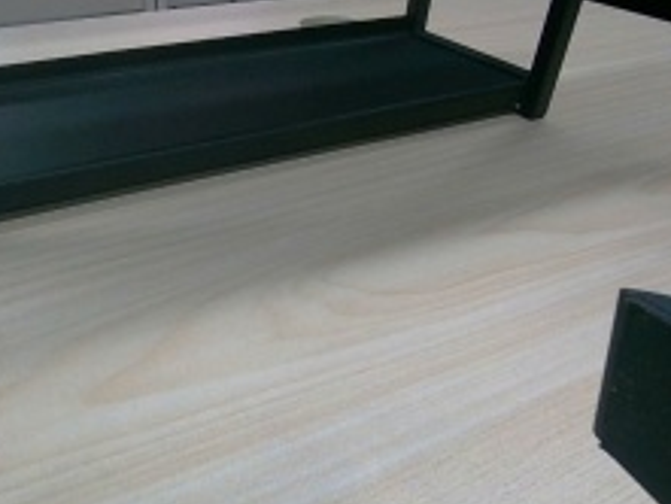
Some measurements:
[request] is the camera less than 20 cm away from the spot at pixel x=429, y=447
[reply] Yes.
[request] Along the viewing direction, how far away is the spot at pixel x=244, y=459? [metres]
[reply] Approximately 0.13 m.
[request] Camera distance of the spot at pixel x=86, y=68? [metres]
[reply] Approximately 0.28 m.
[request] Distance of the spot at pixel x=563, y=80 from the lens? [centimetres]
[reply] Approximately 35 cm.
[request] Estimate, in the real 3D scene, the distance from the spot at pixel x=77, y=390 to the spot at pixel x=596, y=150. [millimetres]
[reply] Approximately 225 mm.
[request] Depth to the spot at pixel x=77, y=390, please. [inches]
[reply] Approximately 6 in.
